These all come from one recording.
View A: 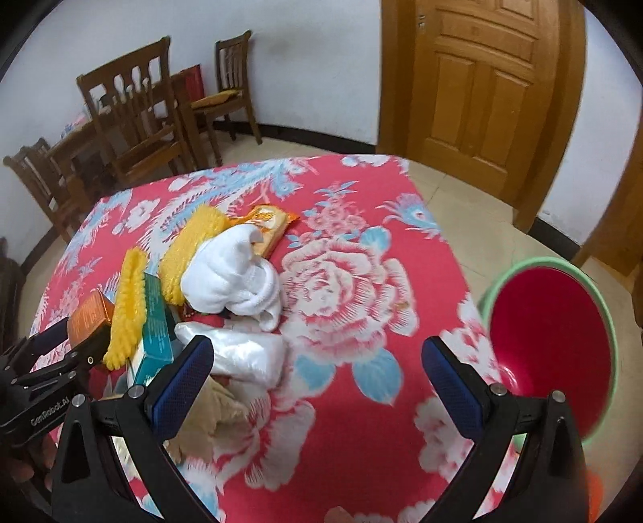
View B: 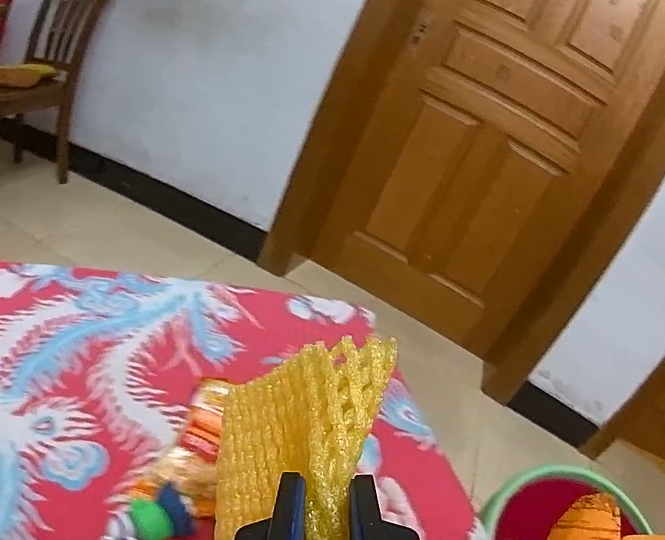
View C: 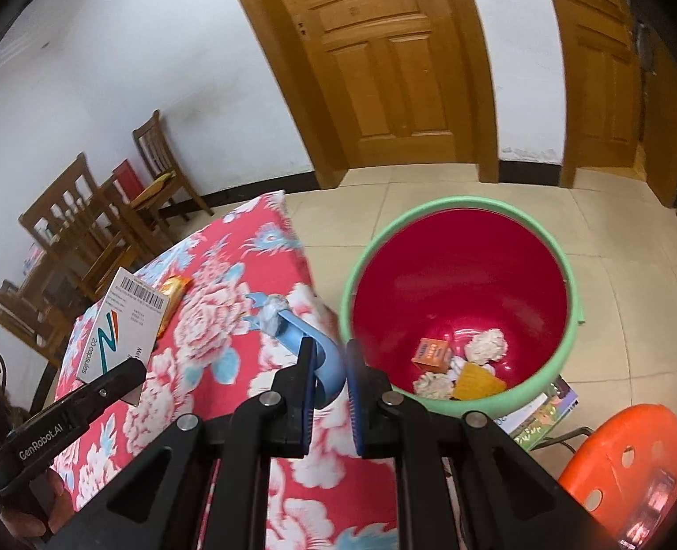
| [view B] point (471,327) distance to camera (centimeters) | 161.6 |
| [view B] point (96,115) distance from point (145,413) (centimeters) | 173.9 |
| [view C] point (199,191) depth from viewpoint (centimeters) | 184.3 |
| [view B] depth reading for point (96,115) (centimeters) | 159.8 |
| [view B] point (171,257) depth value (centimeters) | 144.5 |
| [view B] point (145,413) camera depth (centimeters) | 25.5 |
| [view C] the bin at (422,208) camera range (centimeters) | 31.1 |
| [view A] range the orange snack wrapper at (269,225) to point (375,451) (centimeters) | 19.4 |
